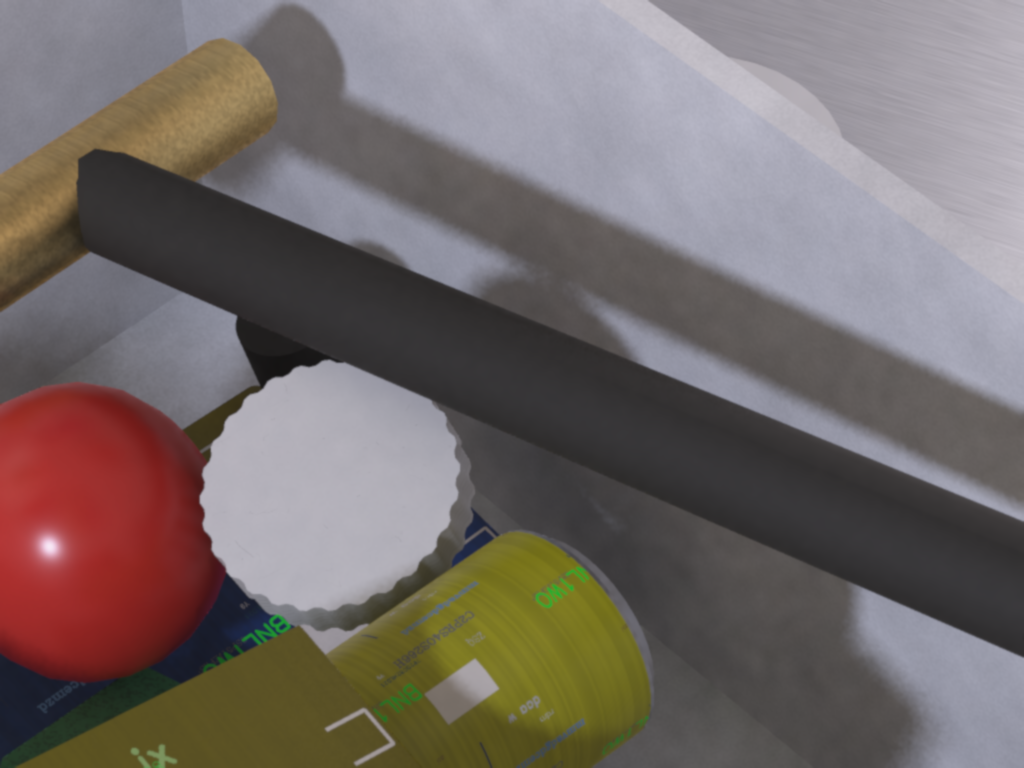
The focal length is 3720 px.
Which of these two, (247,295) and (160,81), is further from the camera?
(160,81)

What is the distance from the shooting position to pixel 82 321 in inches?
41.43

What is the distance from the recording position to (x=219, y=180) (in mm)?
1046

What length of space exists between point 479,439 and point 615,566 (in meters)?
0.054

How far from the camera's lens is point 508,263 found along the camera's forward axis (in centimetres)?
94.2

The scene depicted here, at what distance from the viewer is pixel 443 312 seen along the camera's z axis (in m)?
0.810

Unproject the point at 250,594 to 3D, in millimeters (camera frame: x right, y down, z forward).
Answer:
(-59, 47, 837)

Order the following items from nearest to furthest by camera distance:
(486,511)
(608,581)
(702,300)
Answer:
(608,581) < (702,300) < (486,511)

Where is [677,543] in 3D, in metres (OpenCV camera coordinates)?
(0.043, 0.041, 0.955)

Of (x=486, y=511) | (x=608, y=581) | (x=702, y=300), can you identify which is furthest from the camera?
(x=486, y=511)

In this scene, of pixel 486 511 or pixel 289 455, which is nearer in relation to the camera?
pixel 289 455

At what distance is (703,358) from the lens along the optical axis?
0.893 m

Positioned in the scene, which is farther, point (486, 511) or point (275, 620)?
point (486, 511)

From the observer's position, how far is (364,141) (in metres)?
0.966

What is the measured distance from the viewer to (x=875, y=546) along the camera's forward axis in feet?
2.429

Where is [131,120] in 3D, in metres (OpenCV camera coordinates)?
(-0.091, -0.063, 0.887)

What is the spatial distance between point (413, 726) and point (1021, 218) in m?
0.388

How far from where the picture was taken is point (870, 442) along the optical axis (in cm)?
85.5

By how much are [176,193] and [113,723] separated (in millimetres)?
174

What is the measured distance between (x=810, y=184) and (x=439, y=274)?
0.593ft

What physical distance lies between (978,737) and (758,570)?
2.90 inches

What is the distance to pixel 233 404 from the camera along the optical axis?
1.049m

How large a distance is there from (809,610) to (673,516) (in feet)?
0.158
